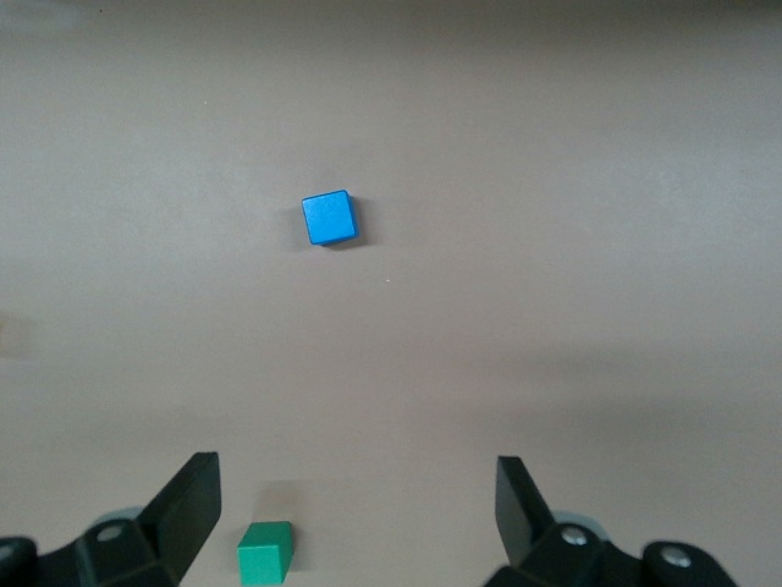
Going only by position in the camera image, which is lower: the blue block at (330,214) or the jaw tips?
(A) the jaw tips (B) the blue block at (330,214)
A
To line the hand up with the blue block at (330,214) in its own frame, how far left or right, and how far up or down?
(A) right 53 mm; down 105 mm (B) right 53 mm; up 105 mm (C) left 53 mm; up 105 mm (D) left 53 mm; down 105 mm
C
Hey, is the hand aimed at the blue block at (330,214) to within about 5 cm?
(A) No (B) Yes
A
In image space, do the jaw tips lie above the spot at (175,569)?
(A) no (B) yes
B
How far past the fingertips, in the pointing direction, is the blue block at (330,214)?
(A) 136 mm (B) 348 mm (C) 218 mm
B
